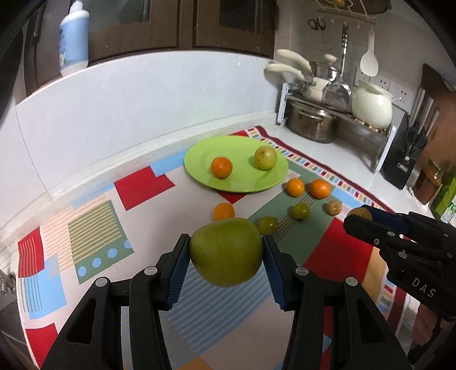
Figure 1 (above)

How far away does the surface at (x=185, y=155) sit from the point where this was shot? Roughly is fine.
36cm.
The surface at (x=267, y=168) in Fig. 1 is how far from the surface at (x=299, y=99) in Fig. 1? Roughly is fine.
33cm.
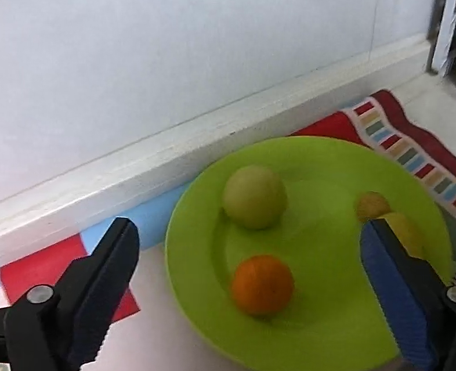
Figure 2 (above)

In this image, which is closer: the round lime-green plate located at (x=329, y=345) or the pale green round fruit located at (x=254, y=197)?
The round lime-green plate.
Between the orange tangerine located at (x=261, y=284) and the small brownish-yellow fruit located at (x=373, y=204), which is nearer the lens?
The orange tangerine.
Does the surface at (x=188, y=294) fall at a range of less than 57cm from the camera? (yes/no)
Yes.
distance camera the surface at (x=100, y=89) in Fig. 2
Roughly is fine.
24cm.
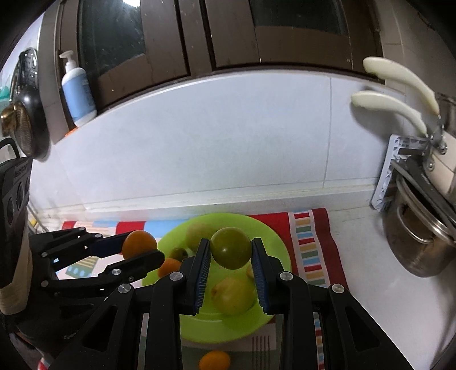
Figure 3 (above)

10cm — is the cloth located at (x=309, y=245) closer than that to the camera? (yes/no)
No.
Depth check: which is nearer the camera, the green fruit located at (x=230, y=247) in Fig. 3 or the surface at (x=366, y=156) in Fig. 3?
The green fruit located at (x=230, y=247) in Fig. 3.
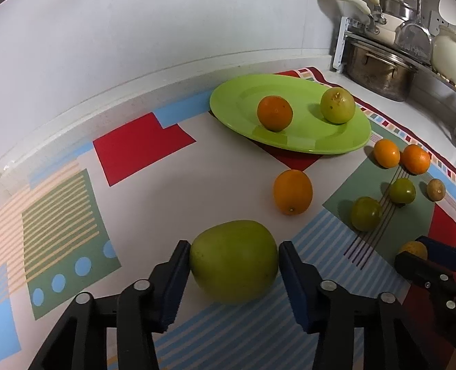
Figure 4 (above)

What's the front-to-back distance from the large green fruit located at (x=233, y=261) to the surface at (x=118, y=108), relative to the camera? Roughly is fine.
13cm.
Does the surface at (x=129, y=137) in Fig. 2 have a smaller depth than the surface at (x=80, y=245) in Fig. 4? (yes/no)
No.
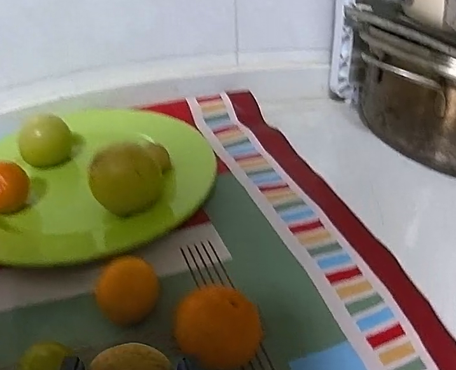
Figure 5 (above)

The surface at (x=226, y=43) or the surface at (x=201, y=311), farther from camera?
The surface at (x=226, y=43).
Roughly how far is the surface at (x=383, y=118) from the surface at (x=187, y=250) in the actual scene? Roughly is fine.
27cm.
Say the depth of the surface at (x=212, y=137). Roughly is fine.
38cm.
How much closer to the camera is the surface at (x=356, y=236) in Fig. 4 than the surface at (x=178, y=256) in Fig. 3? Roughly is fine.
10cm.
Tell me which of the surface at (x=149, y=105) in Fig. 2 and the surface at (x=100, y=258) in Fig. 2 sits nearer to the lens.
The surface at (x=100, y=258) in Fig. 2.
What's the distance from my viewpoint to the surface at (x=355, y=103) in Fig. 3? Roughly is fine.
18cm.
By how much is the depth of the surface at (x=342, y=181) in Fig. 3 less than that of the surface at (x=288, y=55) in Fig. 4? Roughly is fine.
8cm.
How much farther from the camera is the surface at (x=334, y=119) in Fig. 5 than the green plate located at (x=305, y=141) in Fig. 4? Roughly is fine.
23cm.
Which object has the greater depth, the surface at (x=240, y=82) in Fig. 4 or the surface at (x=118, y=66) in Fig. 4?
The surface at (x=240, y=82) in Fig. 4.
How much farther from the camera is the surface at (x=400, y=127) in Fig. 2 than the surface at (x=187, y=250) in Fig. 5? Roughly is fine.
11cm.
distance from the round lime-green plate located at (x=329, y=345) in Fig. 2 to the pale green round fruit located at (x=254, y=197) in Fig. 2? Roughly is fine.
12cm.
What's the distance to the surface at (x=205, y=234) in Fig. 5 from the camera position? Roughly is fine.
26cm.
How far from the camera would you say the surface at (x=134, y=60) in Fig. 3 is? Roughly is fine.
22cm.
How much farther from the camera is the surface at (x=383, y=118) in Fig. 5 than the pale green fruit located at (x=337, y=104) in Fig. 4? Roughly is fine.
17cm.
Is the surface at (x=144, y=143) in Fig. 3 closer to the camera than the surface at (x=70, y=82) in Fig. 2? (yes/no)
No.
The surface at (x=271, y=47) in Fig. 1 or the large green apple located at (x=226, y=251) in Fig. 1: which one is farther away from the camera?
The surface at (x=271, y=47) in Fig. 1.
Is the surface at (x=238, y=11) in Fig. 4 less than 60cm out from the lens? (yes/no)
Yes.
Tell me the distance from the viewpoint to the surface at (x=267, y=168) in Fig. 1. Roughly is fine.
35cm.
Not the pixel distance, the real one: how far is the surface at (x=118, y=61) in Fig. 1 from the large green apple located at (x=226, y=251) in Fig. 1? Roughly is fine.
34cm.
